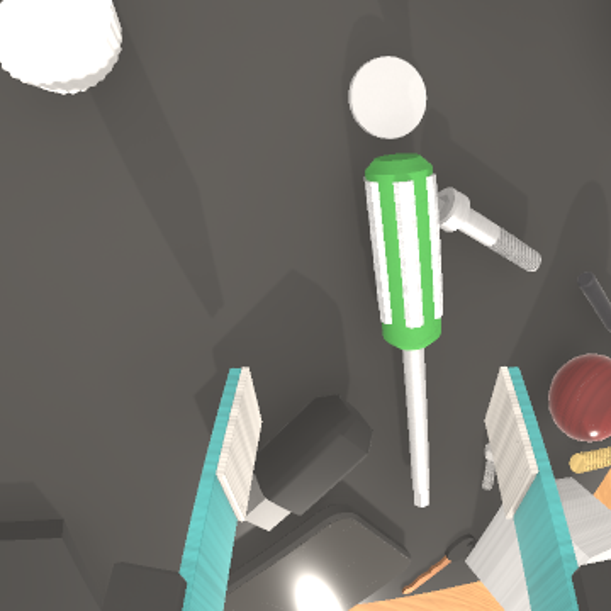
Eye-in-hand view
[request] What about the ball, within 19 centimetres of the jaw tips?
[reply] Yes
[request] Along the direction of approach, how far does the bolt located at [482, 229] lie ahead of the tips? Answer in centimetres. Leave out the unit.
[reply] 4.4
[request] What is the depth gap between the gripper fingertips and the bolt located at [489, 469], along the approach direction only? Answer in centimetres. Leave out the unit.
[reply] 3.2
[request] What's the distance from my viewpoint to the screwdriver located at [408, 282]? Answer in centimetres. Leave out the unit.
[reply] 12.1
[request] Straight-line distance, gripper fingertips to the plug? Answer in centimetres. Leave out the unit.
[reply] 3.1
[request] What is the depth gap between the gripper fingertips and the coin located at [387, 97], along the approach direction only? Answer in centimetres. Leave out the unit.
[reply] 4.8
